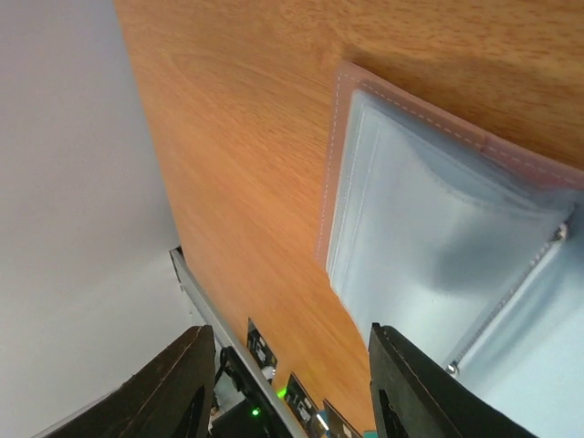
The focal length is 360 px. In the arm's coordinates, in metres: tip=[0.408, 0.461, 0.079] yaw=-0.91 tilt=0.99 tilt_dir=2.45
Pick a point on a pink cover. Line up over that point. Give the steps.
Pink cover: at (542, 171)
Going straight down, the gripper lands at: (421, 266)
Offset right in the image ≈ 0.019 m
Offset up in the image ≈ 0.042 m
Image right, in the arm's axes = (cos(yaw), sin(yaw)) = (cos(-0.91), sin(-0.91)) = (0.614, -0.790)
Image up, in the arm's axes = (-sin(yaw), cos(yaw)) = (0.790, 0.614)
Move = offset right * image right + offset up * image up = 0.019 * (0.614, -0.790) + 0.042 * (0.790, 0.614) = (0.045, 0.011) m
Goal = tip + move = (0.408, 0.461) + (0.045, 0.011) = (0.453, 0.472) m
Length of the move = sqrt(0.045^2 + 0.011^2) = 0.046 m
Already lined up (within 0.02 m)? 0.046 >= 0.02, so no
